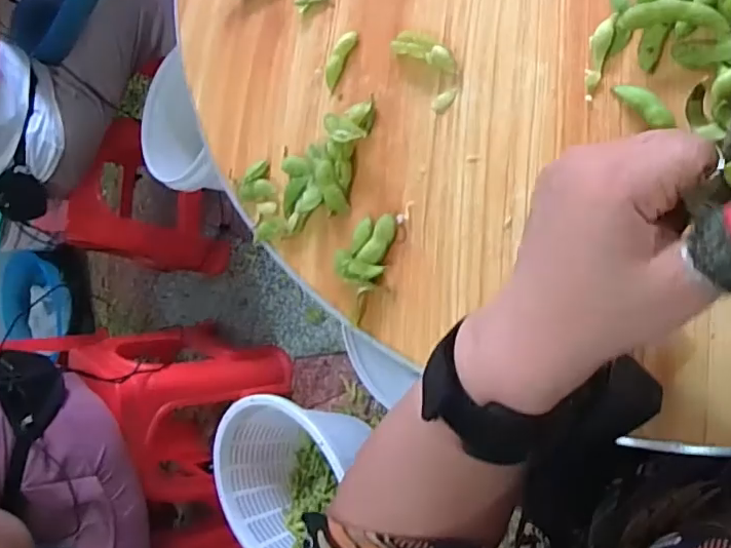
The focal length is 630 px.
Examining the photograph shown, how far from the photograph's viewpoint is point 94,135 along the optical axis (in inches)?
52.44

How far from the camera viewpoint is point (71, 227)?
1.469 meters

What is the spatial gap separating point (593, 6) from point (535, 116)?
7.4 centimetres

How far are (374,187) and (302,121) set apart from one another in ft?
0.298

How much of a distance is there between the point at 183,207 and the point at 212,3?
1.075 meters

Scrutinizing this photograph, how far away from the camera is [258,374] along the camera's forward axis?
1.460 metres

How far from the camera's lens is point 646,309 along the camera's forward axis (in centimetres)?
20.4

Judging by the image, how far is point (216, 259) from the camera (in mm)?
1694

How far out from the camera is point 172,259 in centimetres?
170.6

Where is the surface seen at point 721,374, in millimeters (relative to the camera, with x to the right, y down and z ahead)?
(172, 56, 277)

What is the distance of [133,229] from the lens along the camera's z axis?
5.143ft

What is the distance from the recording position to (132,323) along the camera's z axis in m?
1.967

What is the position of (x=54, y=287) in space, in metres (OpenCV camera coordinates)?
(-1.148, 0.101, 2.080)

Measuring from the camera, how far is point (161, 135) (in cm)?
126.8

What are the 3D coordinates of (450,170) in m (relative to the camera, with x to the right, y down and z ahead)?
(0.052, -0.063, 0.377)
